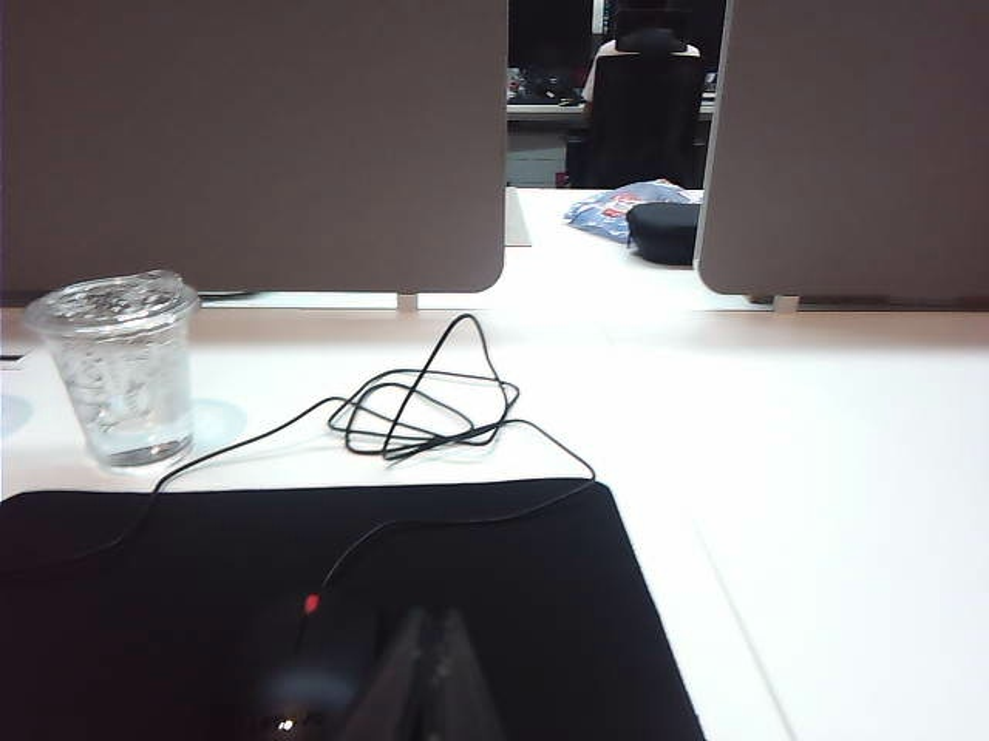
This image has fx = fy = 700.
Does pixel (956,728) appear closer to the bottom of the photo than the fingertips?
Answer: Yes.
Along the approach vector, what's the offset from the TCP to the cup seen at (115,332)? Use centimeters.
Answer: 29.0cm.
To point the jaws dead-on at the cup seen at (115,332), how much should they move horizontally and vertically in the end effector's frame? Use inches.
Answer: Left 8.7in and down 4.4in.
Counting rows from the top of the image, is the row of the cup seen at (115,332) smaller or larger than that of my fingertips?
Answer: Smaller.
